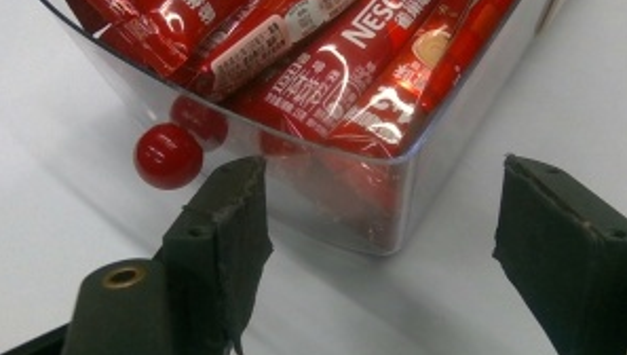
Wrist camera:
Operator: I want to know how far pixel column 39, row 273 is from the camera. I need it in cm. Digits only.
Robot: 13.8
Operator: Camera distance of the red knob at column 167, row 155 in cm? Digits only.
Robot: 11.6
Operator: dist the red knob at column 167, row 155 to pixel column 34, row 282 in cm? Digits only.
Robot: 5.9
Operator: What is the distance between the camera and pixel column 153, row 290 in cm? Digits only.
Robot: 6.4
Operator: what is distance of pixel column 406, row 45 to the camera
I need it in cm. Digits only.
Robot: 12.8
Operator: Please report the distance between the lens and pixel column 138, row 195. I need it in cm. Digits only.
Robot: 15.4
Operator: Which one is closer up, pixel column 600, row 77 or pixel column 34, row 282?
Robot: pixel column 34, row 282
